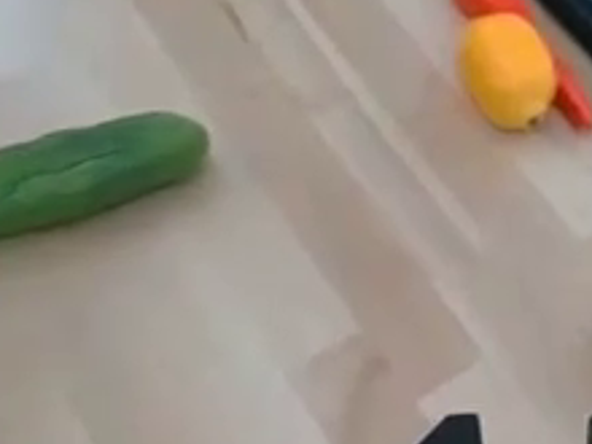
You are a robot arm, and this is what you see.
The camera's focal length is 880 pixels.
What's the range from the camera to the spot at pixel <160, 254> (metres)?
0.480 metres
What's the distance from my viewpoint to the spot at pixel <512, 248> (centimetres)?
48.8 centimetres
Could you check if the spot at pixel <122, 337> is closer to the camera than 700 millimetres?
yes
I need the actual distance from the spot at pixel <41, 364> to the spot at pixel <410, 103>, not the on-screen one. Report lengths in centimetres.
25.9 centimetres
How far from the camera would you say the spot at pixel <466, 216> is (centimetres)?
49.9 centimetres
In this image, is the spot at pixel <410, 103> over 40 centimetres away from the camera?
yes
